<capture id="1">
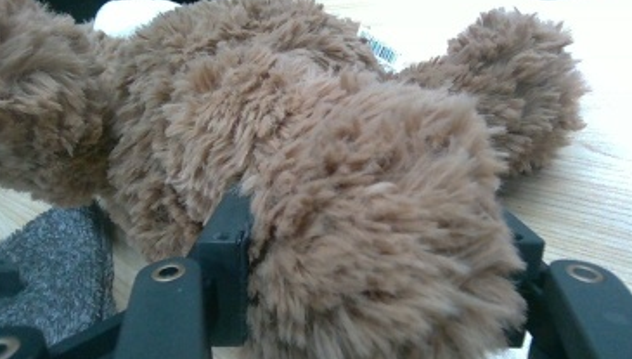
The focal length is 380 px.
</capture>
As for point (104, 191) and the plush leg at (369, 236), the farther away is point (104, 191).
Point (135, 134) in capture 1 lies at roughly 12.6 centimeters from the camera.
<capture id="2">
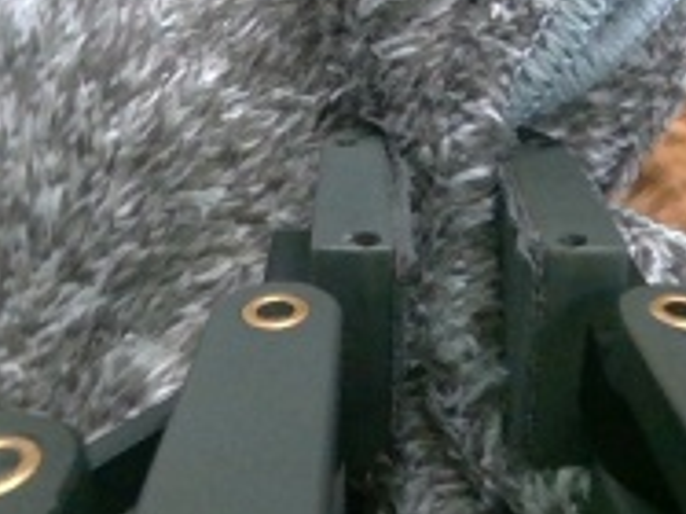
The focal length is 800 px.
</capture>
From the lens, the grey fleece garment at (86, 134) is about 13.2 centimeters away.
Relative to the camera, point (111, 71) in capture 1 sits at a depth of 14.6 centimeters.
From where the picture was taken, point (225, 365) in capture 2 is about 7.1 centimeters away.
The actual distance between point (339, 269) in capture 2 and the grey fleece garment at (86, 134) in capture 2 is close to 6.7 centimeters.
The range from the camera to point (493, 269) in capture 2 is 9.9 centimeters.
